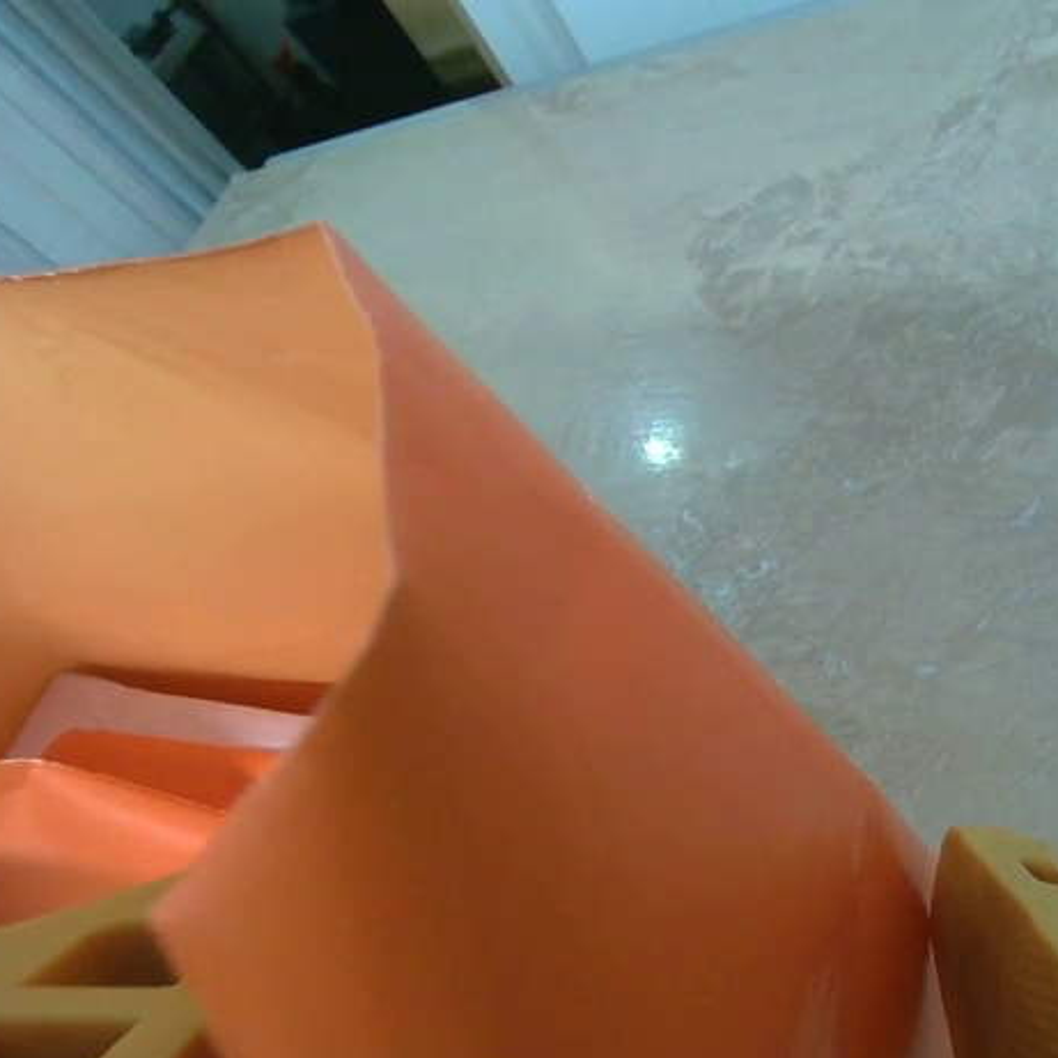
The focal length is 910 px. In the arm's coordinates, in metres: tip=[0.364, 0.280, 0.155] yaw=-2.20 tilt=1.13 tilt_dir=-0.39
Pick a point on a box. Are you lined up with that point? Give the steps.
Box: pixel (138, 712)
Where the gripper would land if lowered vertically: (951, 1029)
Offset right in the picture ~ -0.083 m
Offset up in the picture ~ 0.030 m
Picture right, in the arm's axes = (cos(yaw), sin(yaw)) = (cos(-2.20), sin(-2.20)) = (-0.589, -0.808)
Picture up, in the arm's axes = (-sin(yaw), cos(yaw)) = (0.808, -0.589)
Move = offset right * picture right + offset up * picture up = -0.083 * (-0.589, -0.808) + 0.030 * (0.808, -0.589) = (0.073, 0.049) m
Goal = tip + move = (0.364, 0.280) + (0.073, 0.049) = (0.437, 0.329) m
Distance to move = sqrt(0.073**2 + 0.049**2) = 0.088 m
Lined up (within 0.02 m)? 0.088 >= 0.02, so no
